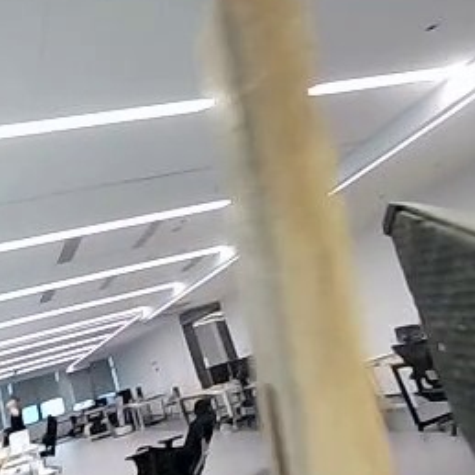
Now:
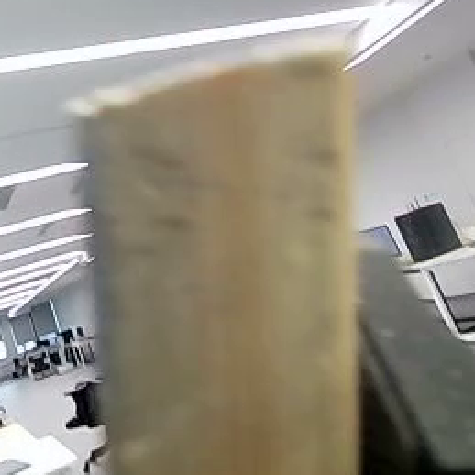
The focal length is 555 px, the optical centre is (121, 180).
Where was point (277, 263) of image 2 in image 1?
moved
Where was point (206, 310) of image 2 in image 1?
moved
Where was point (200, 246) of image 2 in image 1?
moved
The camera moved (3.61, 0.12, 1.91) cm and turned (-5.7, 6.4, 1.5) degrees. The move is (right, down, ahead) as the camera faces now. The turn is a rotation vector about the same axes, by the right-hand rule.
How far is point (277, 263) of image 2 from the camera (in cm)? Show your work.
In image 1: it moved, so can't triangulate
Depth ≈ 6.2 cm
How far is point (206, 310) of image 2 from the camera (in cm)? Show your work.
In image 1: it moved, so can't triangulate
Depth ≈ 6.3 cm
